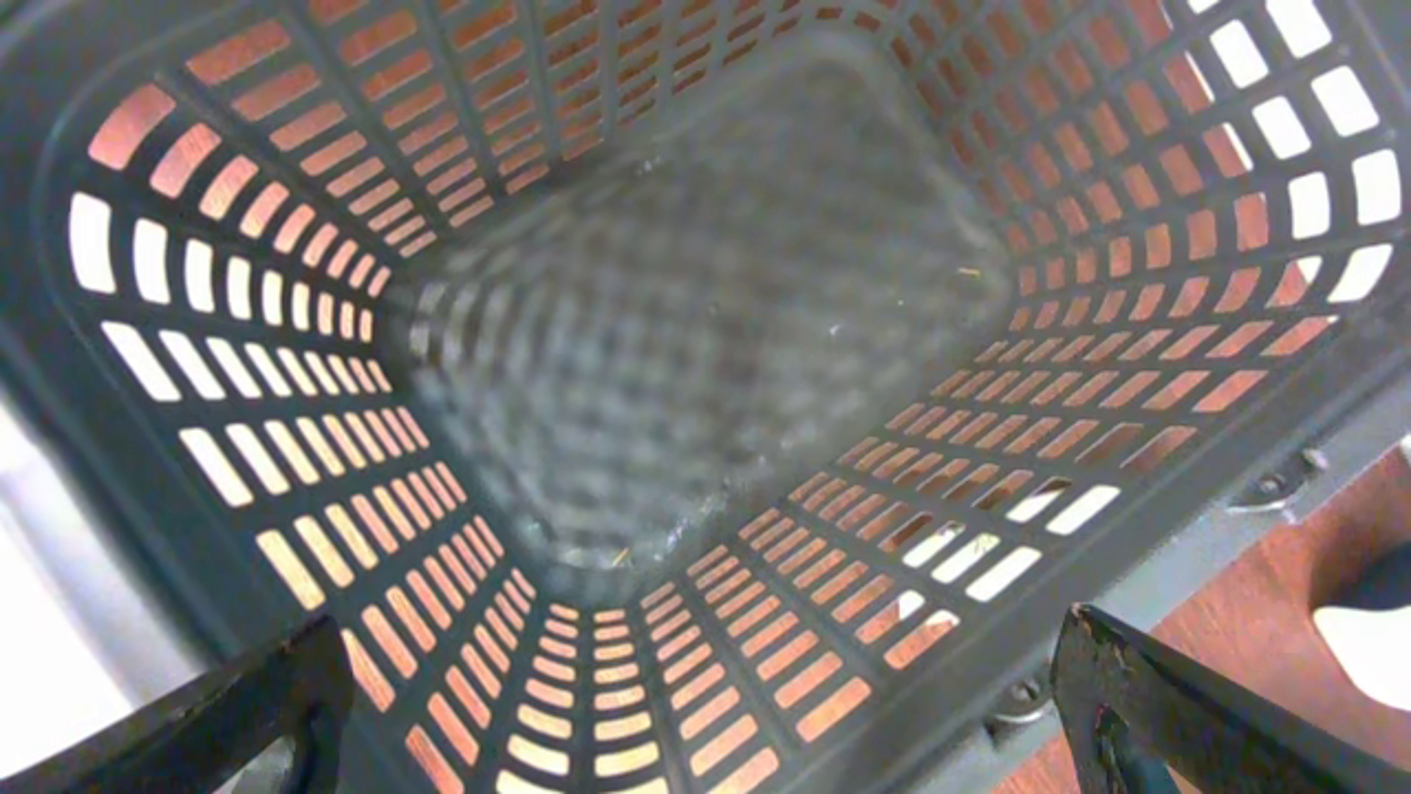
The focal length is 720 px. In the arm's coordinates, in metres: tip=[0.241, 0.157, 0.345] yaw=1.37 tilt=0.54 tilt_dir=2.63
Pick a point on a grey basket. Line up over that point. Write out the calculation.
Grey basket: pixel (728, 378)
Going straight down, the gripper lands at: (604, 484)
Gap right in the picture ≈ 0.074 m
Gap up in the picture ≈ 0.064 m
Picture right, in the arm's axes = (cos(yaw), sin(yaw)) = (cos(1.37), sin(1.37)) = (0.199, 0.980)
Picture up, in the arm's axes = (-sin(yaw), cos(yaw)) = (-0.980, 0.199)
Move = gap right × picture right + gap up × picture up = 0.074 × (0.199, 0.980) + 0.064 × (-0.980, 0.199) = (-0.048, 0.085) m
Goal = tip + move = (0.241, 0.157) + (-0.048, 0.085) = (0.193, 0.242) m
Length of the move = √((-0.048)² + 0.085²) = 0.098 m
Lined up before the move (within 0.02 m)? 0.098 ≥ 0.02, so no
